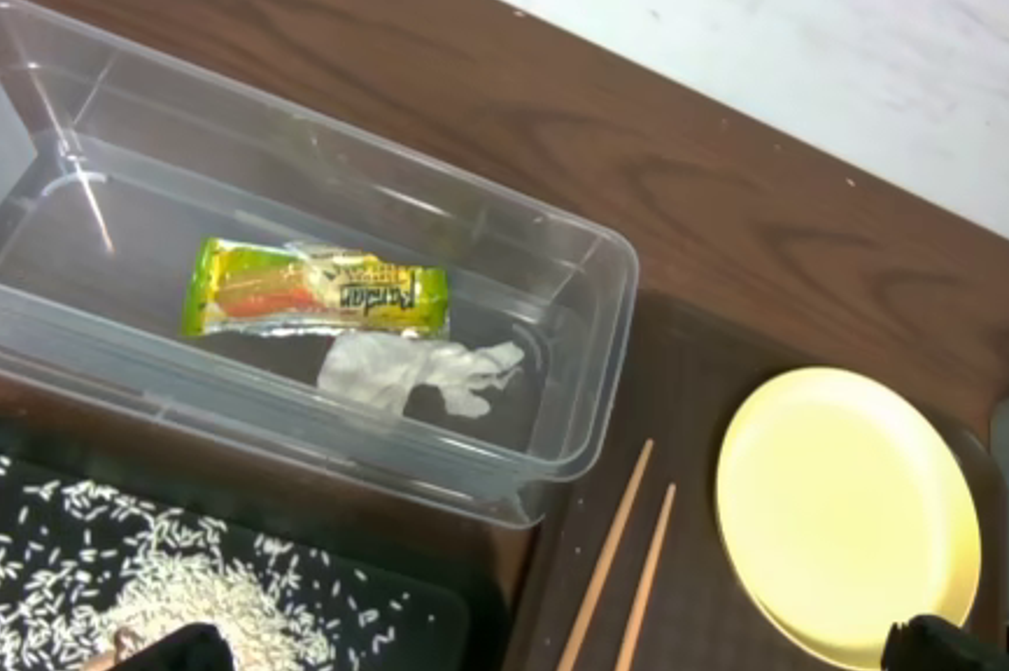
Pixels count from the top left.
Input: in this photo, which way does the round yellow plate located at (842,492) have to slide to end up at the snack wrapper located at (304,287): right or left?
Output: left
Input: Down or up: in the picture, where is the snack wrapper located at (304,287) compared with the round yellow plate located at (842,492)?
Output: up
